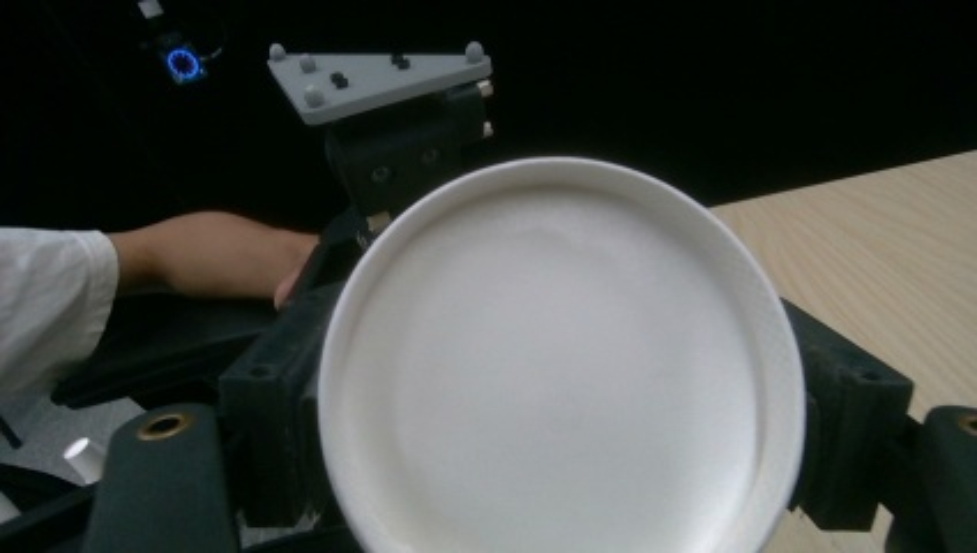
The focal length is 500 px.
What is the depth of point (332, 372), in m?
0.064
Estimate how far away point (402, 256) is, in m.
0.071
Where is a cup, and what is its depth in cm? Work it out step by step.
Position in the image: (565, 369)
Opposite edges: (323, 354), (798, 354)
Size in pixels = 798 - 323 = 475 px
Physical size ≈ 6.4 cm
Distance from the camera = focal length × physical size / size in pixels = 500 × 6.4 / 475 = 6.7 cm
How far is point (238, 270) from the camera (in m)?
0.361
